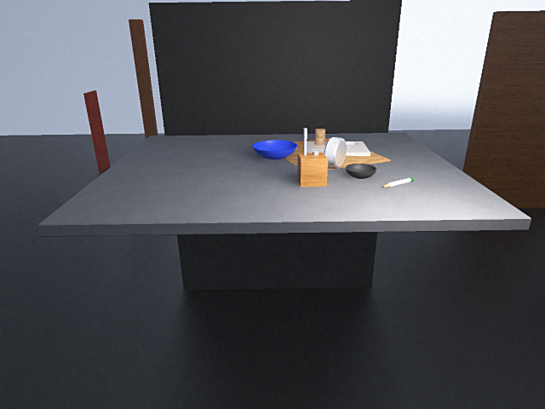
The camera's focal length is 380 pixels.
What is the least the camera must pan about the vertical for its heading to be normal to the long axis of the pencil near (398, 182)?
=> 29 degrees
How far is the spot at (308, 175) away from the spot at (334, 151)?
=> 15 centimetres
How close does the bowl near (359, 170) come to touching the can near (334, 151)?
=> 4 centimetres
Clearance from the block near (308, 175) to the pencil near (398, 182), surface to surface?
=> 14 centimetres
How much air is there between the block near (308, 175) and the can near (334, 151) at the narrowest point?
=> 7 centimetres
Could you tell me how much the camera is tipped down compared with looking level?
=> 23 degrees
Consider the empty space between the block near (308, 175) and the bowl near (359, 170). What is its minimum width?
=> 6 centimetres
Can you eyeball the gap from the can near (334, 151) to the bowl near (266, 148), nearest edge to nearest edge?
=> 12 centimetres
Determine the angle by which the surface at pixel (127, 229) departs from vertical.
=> 0 degrees
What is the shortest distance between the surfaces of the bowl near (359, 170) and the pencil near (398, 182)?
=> 6 centimetres
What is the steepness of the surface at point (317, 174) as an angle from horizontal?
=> 90 degrees
